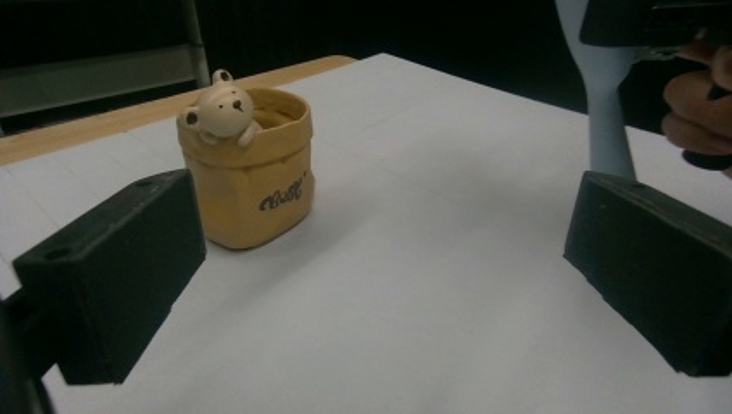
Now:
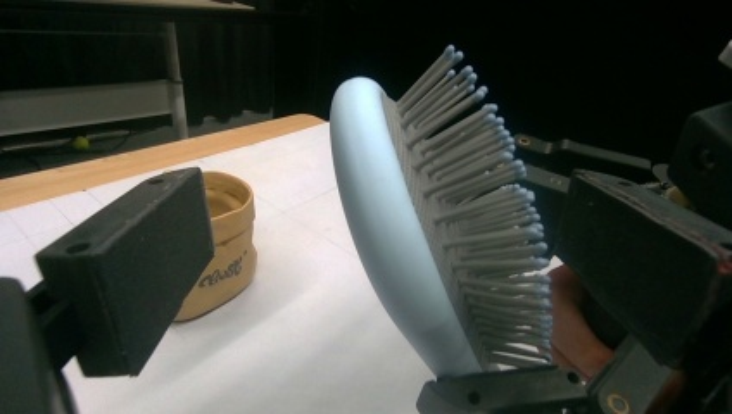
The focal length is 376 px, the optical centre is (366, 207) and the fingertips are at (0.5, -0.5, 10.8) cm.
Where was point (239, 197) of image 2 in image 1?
[292, 115]
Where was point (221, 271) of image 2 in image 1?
[282, 193]
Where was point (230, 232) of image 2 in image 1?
[290, 145]
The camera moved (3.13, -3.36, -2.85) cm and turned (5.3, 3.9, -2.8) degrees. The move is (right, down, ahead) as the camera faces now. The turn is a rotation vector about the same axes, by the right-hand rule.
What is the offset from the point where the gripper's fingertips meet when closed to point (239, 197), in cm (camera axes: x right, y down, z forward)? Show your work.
Same point in image 1: (292, 115)
Lens distortion: small
With the camera's turn undone = (292, 115) rotated by (-5.3, -3.9, 2.8) degrees = (270, 146)
Disparity in y = 146 − 197 = -51 px
Pixels from centre = 146 − 207 = -61 px
Depth = (focal length × move down − pixels from centre × move ahead) / disparity = (376 × (-3.36) − (-61) × (-2.85)) / (-51) = (-1263.36 − 173.85) / (-51) = -1437.21 / (-51) = 28.2 cm
Right of the camera = (x − centre x) × depth / focal length = (239 − 366) × 28.2 / 376 = -9.5 cm
Down from the camera = (y − centre y) × depth / focal length = (197 − 207) × 28.2 / 376 = -0.8 cm
Offset = (right, down, depth) − fingertips = (-9.5, -0.8, 28.2) − (0.5, -0.5, 10.8) = (-10.0, -0.3, 17.4) cm
Between the fingers? no
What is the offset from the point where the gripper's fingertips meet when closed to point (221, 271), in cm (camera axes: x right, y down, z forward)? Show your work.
Same point in image 1: (282, 193)
Lens distortion: small
With the camera's turn undone = (282, 193) rotated by (-5.3, -3.9, 2.8) degrees = (255, 223)
Disparity in y = 223 − 271 = -48 px
Pixels from centre = 223 − 207 = 16 px
Depth = (focal length × move down − pixels from centre × move ahead) / disparity = (376 × (-3.36) − 16 × (-2.85)) / (-48) = (-1263.36 − (-45.6)) / (-48) = -1217.76 / (-48) = 25.4 cm
Right of the camera = (x − centre x) × depth / focal length = (221 − 366) × 25.4 / 376 = -9.8 cm
Down from the camera = (y − centre y) × depth / focal length = (271 − 207) × 25.4 / 376 = 4.3 cm
Offset = (right, down, depth) − fingertips = (-9.8, 4.3, 25.4) − (0.5, -0.5, 10.8) = (-10.3, 4.8, 14.6) cm
Between the fingers? no
